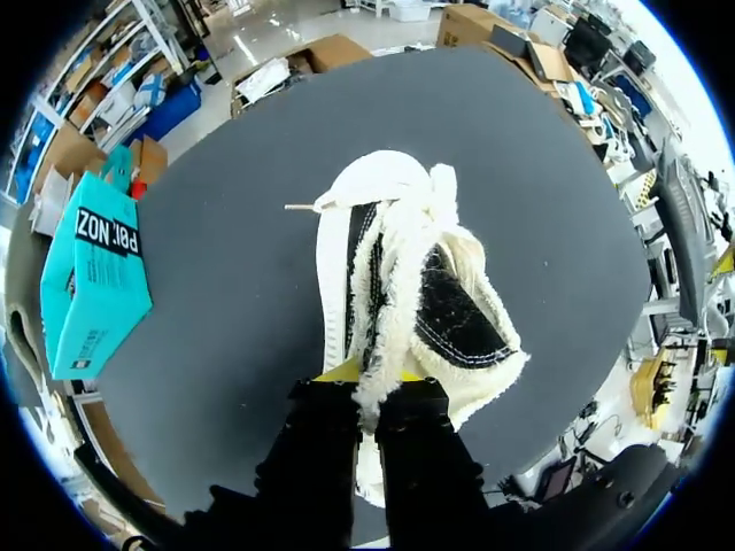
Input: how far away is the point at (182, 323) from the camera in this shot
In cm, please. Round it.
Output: Looks like 25 cm.
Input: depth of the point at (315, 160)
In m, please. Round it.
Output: About 0.28 m from the camera.
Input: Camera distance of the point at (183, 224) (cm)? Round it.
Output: 27 cm, roughly.
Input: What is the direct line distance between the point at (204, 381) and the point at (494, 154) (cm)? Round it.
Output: Roughly 49 cm in a straight line.
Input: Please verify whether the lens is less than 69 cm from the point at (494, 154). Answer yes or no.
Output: yes
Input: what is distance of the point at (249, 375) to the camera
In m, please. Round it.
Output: Approximately 0.23 m.
